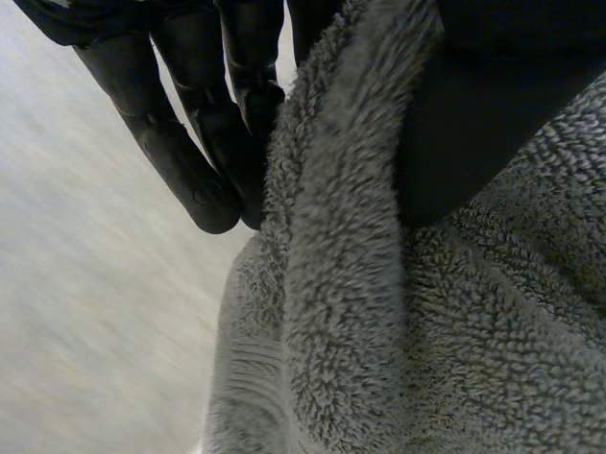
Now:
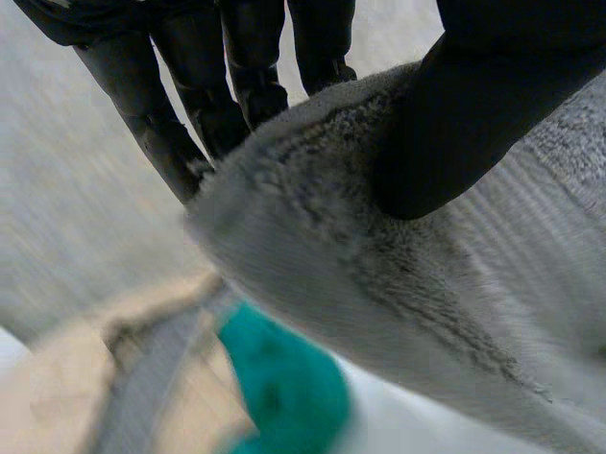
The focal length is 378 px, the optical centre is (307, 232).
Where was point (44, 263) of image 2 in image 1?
out of view
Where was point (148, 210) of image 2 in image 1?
[73, 439]
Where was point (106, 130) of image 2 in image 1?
[30, 347]
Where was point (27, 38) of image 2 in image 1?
out of view
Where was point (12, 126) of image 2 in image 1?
out of view
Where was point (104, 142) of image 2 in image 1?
[25, 362]
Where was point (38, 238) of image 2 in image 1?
out of view
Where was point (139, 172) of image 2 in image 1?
[67, 392]
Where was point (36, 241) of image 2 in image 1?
out of view
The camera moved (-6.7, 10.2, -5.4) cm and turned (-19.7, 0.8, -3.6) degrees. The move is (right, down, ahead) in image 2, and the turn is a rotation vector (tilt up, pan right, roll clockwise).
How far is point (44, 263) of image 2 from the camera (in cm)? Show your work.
Match in image 1: out of view, so can't triangulate
Depth by eye ≈ 53.7 cm
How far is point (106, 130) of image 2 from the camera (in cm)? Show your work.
Match in image 1: (30, 347)
Lens distortion: small
Without the rotation = (30, 347) rotated by (19.7, -0.8, 3.6) degrees = (29, 197)
Disparity in x = 29 - 106 = -77 px
Pixels from centre = 29 - 307 = -278 px
Depth = (focal length × move right - pixels from centre × move ahead) / disparity = (378 × (-6.7) - (-278) × (-5.4)) / (-77) = (-2532.6 - 1501.2) / (-77) = -4033.8 / (-77) = 52.4 cm
